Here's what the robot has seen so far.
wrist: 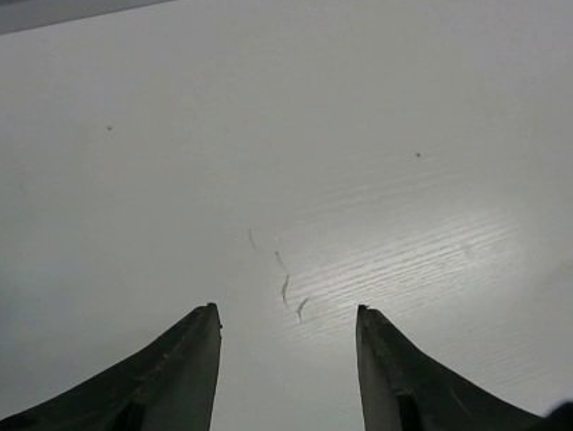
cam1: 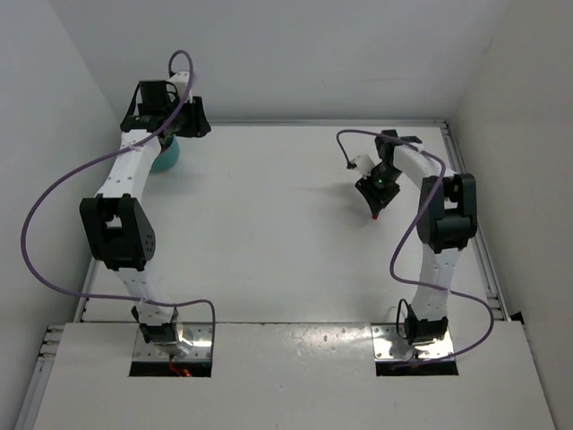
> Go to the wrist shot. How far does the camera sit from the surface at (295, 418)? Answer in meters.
0.356m
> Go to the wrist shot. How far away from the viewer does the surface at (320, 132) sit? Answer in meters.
0.395m
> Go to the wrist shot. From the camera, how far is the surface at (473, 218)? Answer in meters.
0.399m
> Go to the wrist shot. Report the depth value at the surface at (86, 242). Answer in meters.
0.359m
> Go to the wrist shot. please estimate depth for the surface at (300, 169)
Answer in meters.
0.388m
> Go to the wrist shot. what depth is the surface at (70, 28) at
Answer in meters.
0.384m
